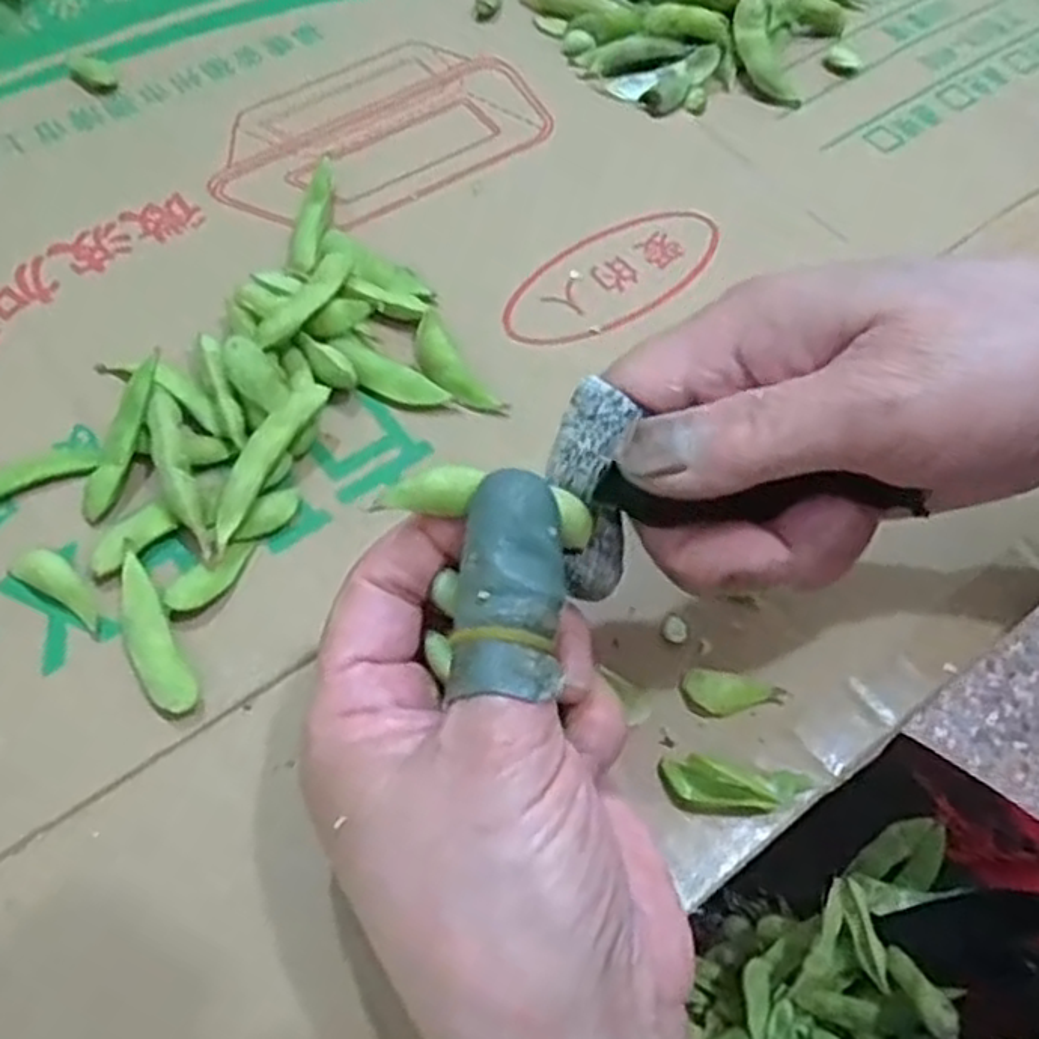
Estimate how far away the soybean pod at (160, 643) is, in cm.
27.3
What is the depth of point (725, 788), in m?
0.256
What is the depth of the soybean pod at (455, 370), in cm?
32.5
